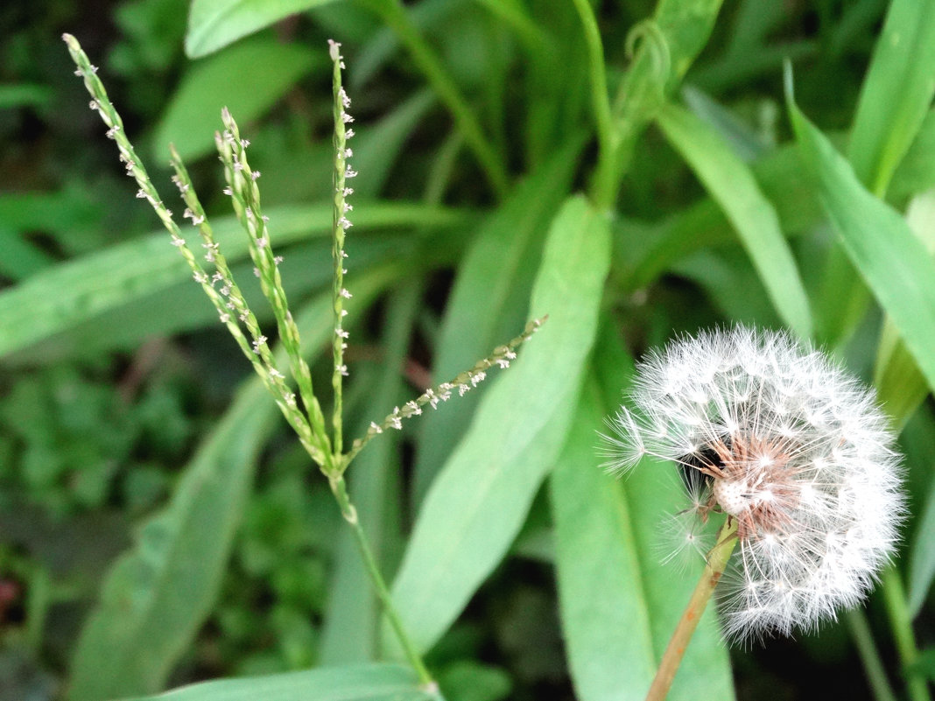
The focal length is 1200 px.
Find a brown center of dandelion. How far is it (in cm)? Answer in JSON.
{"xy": [752, 481], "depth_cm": 15.6}
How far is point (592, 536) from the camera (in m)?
0.208
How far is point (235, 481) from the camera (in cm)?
27.3
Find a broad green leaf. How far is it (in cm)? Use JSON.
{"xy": [508, 436], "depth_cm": 20.2}
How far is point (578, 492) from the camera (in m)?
0.214
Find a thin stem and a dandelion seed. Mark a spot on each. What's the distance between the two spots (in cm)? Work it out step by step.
Thin stem: at (338, 244), depth: about 14.9 cm
Dandelion seed: at (770, 469), depth: about 15.8 cm
Offset in the image plane: about 6.3 cm
Depth offset = 15.8 - 14.9 = 0.9 cm
Distance = sqrt(offset in the image plane^2 + depth offset^2) = sqrt(6.3^2 + 0.9^2) = 6.4 cm
